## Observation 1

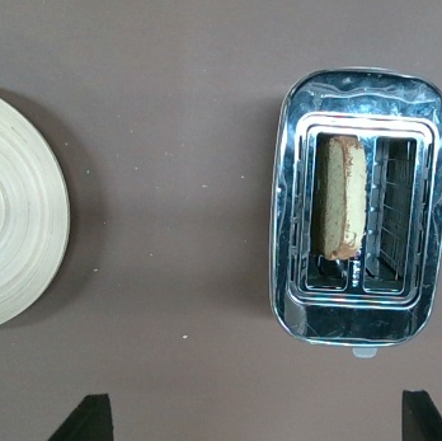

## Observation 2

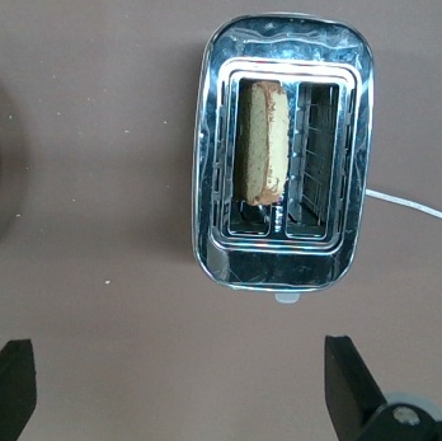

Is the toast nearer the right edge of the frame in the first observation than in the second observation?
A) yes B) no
A)

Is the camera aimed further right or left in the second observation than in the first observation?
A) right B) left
A)

